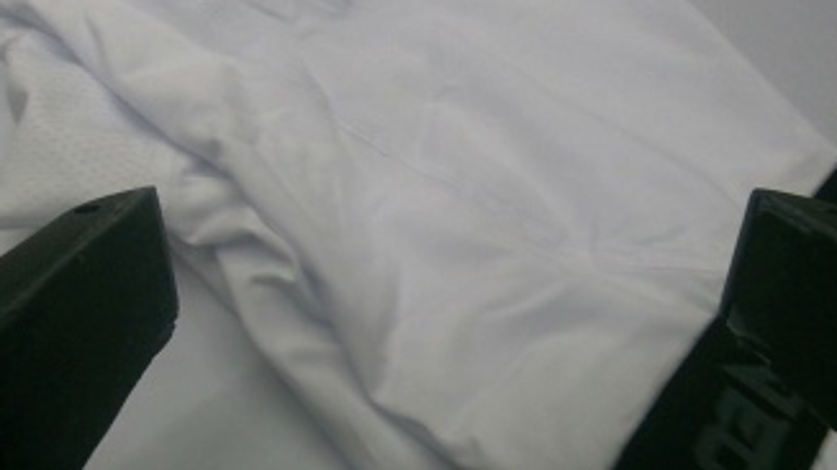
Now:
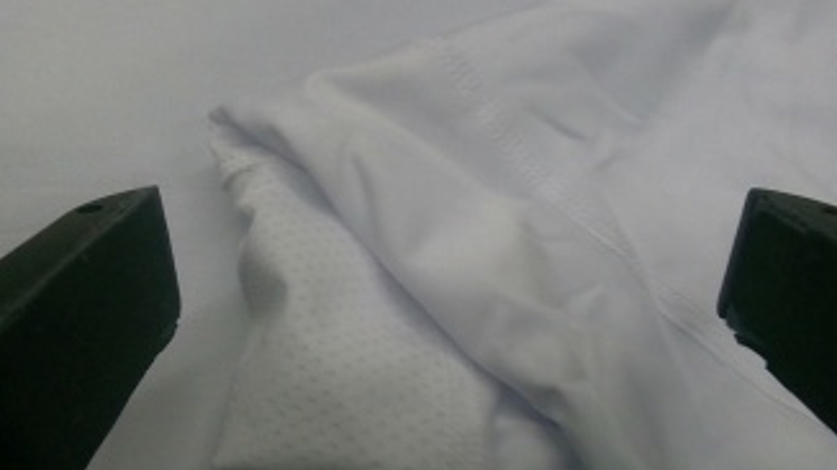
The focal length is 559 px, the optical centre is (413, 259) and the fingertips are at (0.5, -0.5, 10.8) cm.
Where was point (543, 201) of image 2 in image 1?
[248, 57]
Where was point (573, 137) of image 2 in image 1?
[276, 17]
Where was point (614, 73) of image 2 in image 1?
out of view
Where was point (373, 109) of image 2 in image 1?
out of view
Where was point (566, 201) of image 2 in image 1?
[266, 56]
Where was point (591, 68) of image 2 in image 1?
out of view
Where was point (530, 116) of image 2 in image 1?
[237, 2]
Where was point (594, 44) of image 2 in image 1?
out of view
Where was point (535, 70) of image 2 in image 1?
out of view
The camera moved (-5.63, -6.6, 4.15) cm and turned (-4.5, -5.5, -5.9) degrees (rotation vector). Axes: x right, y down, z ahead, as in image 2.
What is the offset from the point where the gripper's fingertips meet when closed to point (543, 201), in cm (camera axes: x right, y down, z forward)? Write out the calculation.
In image 1: (248, 57)
Lens distortion: small
Corrected for the turn = (248, 57) rotated by (4.5, 5.5, 5.9) degrees = (324, -3)
Parallax in x = 324 - 543 = -219 px
Pixels from centre = 324 - 413 = -89 px
Depth = (focal length · move right - pixels from centre · move ahead) / parallax = (559 · (-5.63) - (-89) · 4.15) / (-219) = (-3147.17 - (-369.35)) / (-219) = -2777.82 / (-219) = 12.7 cm
Right of the camera = (x - centre x) · depth / focal length = (543 - 413) · 12.7 / 559 = 3.0 cm
Down from the camera = (y - centre y) · depth / focal length = (201 - 259) · 12.7 / 559 = -1.3 cm
Offset = (right, down, depth) - fingertips = (3.0, -1.3, 12.7) - (0.5, -0.5, 10.8) = (2.5, -0.8, 1.9) cm
Between the fingers? no
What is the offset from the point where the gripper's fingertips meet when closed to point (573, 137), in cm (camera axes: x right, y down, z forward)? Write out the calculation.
In image 1: (276, 17)
Lens distortion: small
Corrected for the turn = (276, 17) rotated by (4.5, 5.5, 5.9) degrees = (356, -43)
Parallax in x = 356 - 573 = -217 px
Pixels from centre = 356 - 413 = -57 px
Depth = (focal length · move right - pixels from centre · move ahead) / parallax = (559 · (-5.63) - (-57) · 4.15) / (-217) = (-3147.17 - (-236.55)) / (-217) = -2910.62 / (-217) = 13.4 cm
Right of the camera = (x - centre x) · depth / focal length = (573 - 413) · 13.4 / 559 = 3.8 cm
Down from the camera = (y - centre y) · depth / focal length = (137 - 259) · 13.4 / 559 = -2.9 cm
Offset = (right, down, depth) - fingertips = (3.8, -2.9, 13.4) - (0.5, -0.5, 10.8) = (3.3, -2.4, 2.6) cm
Between the fingers? no
